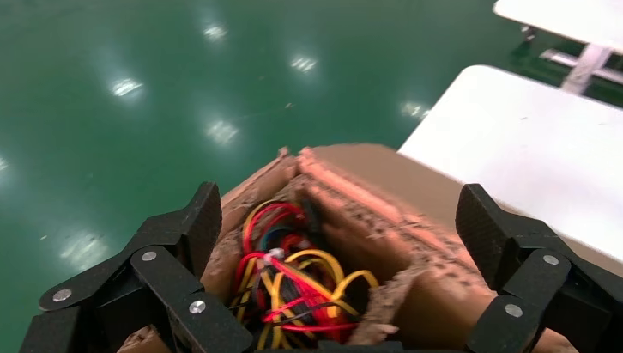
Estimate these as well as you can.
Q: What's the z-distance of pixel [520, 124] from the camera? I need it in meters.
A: I'd estimate 0.686 m.
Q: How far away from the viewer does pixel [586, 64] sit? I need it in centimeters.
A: Depth: 106.1 cm.
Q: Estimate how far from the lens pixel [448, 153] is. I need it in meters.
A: Roughly 0.628 m from the viewpoint.
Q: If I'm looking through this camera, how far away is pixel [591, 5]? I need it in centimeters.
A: Maybe 107.5 cm.
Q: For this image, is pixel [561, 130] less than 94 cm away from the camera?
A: yes
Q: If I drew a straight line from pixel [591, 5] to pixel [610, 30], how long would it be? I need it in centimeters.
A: Roughly 15.0 cm.
